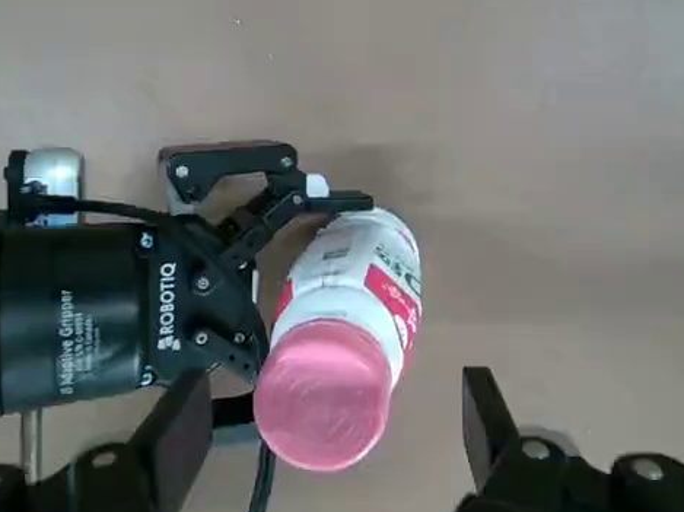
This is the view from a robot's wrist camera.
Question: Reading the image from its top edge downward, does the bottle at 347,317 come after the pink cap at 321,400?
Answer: No

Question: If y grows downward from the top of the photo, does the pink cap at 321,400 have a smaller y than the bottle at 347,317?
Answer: No

